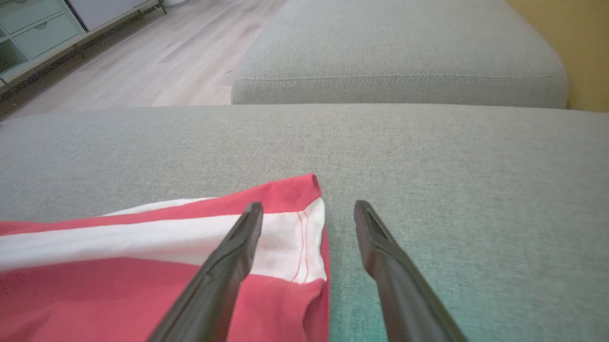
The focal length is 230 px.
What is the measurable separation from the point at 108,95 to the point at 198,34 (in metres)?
0.815

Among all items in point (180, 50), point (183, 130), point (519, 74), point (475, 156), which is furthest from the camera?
point (180, 50)

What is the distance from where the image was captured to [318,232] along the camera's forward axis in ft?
0.396

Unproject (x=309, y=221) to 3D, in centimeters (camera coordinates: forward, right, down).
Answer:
(12.5, 0.2, 1.7)

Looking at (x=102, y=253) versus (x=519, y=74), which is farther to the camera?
(x=519, y=74)

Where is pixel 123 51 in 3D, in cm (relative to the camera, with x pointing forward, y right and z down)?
(169.4, -136.0, -103.8)

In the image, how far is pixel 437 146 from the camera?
7.04 inches

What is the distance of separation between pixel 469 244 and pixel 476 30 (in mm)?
405

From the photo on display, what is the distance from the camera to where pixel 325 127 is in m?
0.213

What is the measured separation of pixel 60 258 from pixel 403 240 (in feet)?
0.593

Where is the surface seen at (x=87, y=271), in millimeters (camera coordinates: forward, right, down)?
(121, -117, 44)

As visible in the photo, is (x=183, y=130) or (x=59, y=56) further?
(x=59, y=56)

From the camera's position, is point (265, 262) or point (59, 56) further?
point (59, 56)

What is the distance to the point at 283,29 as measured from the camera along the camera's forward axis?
451mm

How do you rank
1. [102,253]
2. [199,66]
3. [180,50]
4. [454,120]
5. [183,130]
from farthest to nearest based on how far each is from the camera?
[180,50] → [199,66] → [183,130] → [454,120] → [102,253]

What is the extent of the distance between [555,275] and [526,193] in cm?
5.4

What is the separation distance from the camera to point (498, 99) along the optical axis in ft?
1.046

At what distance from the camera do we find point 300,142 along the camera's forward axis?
0.198 meters

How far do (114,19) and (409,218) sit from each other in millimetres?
2686

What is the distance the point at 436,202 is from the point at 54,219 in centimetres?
27.5

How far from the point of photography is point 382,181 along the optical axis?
6.26 inches

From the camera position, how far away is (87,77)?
146.8cm

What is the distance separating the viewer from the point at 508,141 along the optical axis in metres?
0.178
